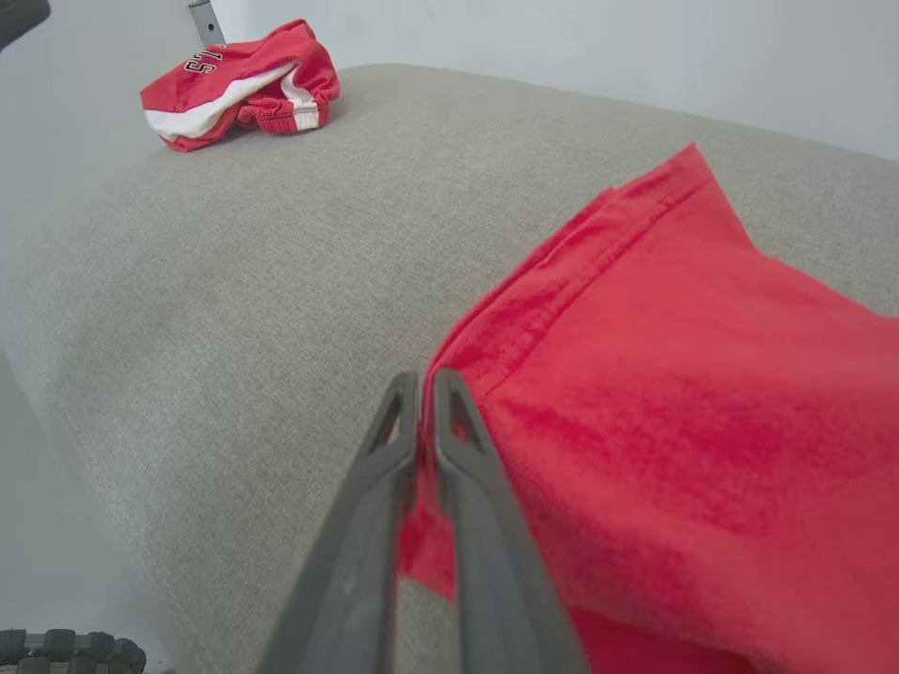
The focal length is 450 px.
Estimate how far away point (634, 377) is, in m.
0.156
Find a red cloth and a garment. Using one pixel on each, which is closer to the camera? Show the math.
Red cloth: at (769, 443), depth ≈ 14.1 cm
Garment: at (261, 82), depth ≈ 38.2 cm
Comparison: 14.1 < 38.2
Closer to the camera: red cloth
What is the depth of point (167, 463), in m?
0.213
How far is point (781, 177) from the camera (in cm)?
25.9
